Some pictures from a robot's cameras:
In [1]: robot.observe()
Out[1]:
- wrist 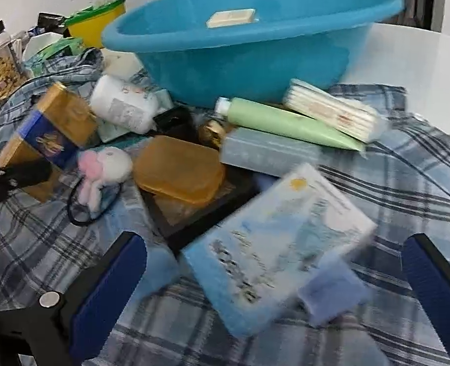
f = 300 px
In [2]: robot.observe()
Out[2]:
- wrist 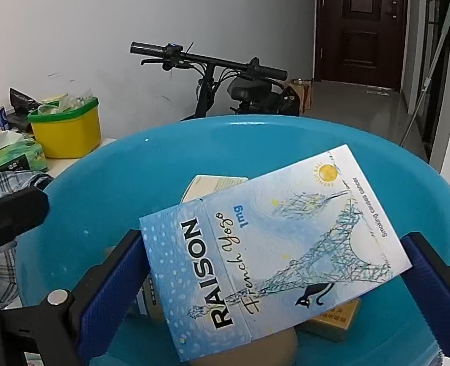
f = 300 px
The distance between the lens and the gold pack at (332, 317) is twenty centimetres.
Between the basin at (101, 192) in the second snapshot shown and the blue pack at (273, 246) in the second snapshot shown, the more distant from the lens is the basin.
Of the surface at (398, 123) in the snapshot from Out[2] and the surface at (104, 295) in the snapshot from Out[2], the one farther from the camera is the surface at (398, 123) in the snapshot from Out[2].
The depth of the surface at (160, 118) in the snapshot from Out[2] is one hundred twenty-eight centimetres.
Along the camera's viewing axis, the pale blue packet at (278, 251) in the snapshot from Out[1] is fourteen centimetres out.
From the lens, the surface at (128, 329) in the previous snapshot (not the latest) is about sixteen centimetres away.
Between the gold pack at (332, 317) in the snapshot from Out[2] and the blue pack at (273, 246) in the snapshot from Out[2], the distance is fourteen centimetres.
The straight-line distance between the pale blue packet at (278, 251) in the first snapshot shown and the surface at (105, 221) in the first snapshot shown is eleven centimetres.
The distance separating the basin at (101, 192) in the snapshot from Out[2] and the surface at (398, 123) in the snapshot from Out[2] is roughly three hundred two centimetres.
